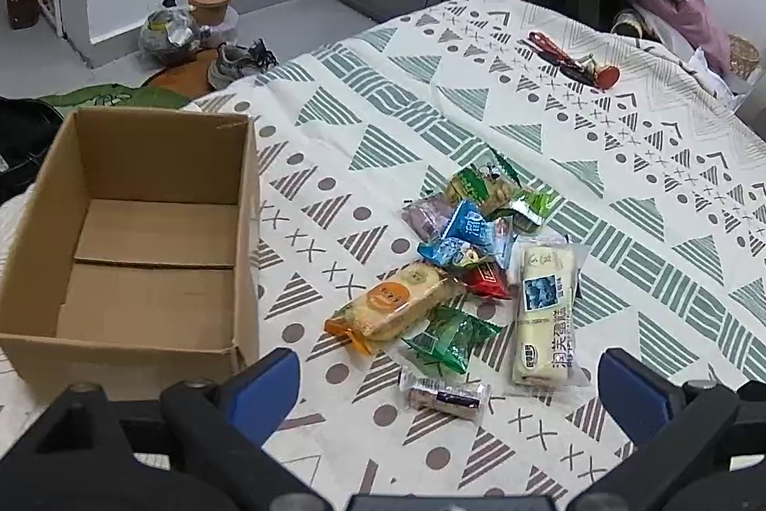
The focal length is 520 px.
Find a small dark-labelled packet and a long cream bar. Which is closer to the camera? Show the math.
Small dark-labelled packet: pixel (445, 397), depth ~ 33.0 cm
Long cream bar: pixel (545, 310), depth ~ 37.7 cm
Depths: 33.0 < 37.7
Answer: small dark-labelled packet
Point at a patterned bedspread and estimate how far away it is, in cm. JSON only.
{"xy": [665, 198], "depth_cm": 58.2}
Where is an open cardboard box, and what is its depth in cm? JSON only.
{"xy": [140, 246], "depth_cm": 35.8}
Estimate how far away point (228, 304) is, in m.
0.35
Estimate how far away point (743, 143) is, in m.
0.73
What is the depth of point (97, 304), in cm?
31.3
